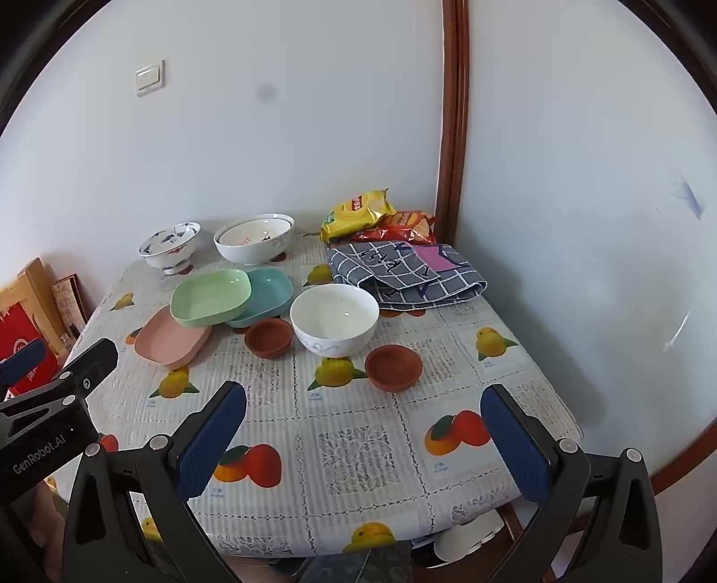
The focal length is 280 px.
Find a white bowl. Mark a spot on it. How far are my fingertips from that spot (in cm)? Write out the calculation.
Where the fingertips would meet: pixel (366, 382), depth ≈ 12.9 cm
White bowl: pixel (334, 318), depth ≈ 41.5 cm
Ahead = object depth − fingertip depth = 41.5 − 12.9 = 28.6 cm
Right of the fingertips ≈ -4.5 cm
Down from the fingertips ≈ -1.8 cm
Total distance = √(ahead² + right² + down²) = √(28.6² + (-4.5)² + (-1.8)²) = 29.0 cm
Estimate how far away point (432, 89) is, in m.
0.569
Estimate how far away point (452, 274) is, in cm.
49.9
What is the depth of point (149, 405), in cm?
28.7
